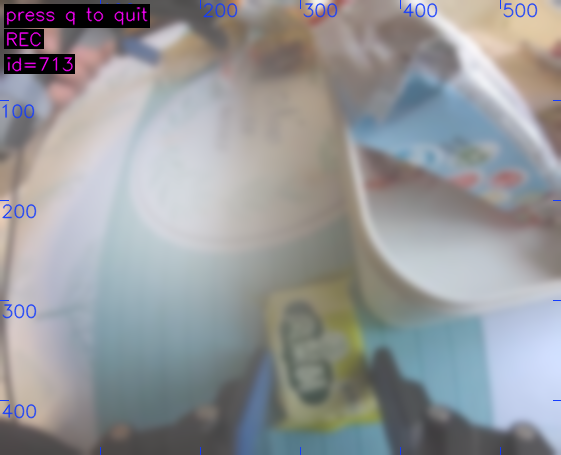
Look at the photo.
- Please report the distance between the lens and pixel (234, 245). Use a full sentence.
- The distance between the lens and pixel (234, 245) is 0.169 m.
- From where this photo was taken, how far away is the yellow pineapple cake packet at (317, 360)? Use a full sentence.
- The yellow pineapple cake packet at (317, 360) sits 0.111 m from the camera.
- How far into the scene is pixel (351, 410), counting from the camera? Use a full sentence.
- Looking through the camera, pixel (351, 410) is about 0.101 m away.
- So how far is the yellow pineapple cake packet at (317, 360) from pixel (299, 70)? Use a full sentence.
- The actual distance between the yellow pineapple cake packet at (317, 360) and pixel (299, 70) is close to 0.225 m.
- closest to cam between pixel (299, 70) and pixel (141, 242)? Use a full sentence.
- Between pixel (299, 70) and pixel (141, 242), the one that comes first in depth is pixel (141, 242).
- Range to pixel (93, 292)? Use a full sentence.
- The scene depth at pixel (93, 292) is 0.178 m.
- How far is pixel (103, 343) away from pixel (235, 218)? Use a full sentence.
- The real-world distance between pixel (103, 343) and pixel (235, 218) is approximately 0.119 m.
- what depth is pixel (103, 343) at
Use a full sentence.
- Measured from the camera, pixel (103, 343) is 0.159 m away.
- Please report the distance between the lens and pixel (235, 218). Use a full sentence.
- The camera sees pixel (235, 218) at a depth of 0.177 m.
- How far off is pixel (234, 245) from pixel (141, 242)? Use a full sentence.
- Pixel (234, 245) lies at a distance from pixel (141, 242) of about 0.069 m.
